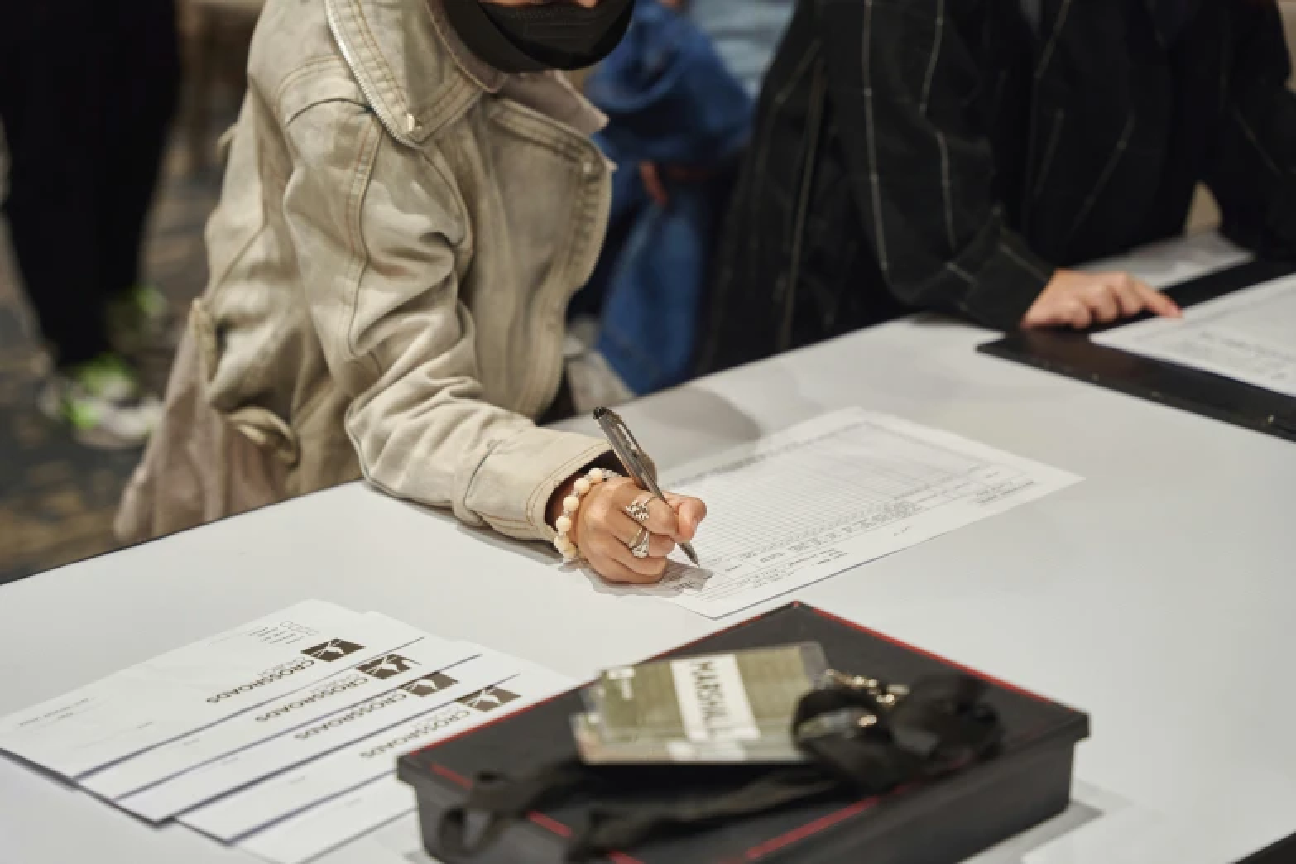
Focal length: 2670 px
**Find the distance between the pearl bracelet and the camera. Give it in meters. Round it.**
1.6 m

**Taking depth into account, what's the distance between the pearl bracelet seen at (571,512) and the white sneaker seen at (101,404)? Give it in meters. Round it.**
2.0 m

